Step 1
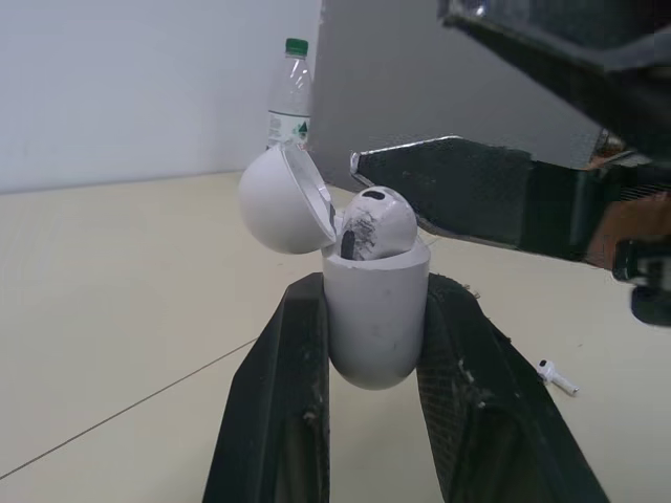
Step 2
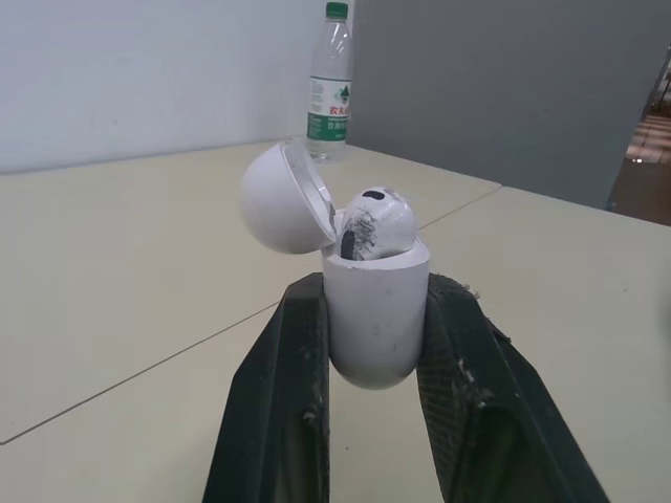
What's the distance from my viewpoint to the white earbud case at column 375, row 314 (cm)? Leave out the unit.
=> 7.3
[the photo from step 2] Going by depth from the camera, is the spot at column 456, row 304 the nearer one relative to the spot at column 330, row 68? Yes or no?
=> yes
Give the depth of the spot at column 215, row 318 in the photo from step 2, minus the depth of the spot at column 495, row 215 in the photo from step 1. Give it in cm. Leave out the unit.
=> 16.1
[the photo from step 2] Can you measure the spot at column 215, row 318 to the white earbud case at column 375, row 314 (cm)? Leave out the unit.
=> 21.7
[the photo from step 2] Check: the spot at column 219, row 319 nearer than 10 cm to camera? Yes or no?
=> no
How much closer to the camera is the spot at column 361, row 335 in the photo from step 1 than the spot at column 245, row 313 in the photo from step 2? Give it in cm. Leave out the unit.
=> 20.1
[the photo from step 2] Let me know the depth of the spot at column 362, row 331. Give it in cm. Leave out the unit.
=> 7.5
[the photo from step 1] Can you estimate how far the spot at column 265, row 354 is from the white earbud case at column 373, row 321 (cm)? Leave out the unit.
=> 1.9
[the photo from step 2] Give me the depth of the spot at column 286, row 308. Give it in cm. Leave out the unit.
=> 7.3
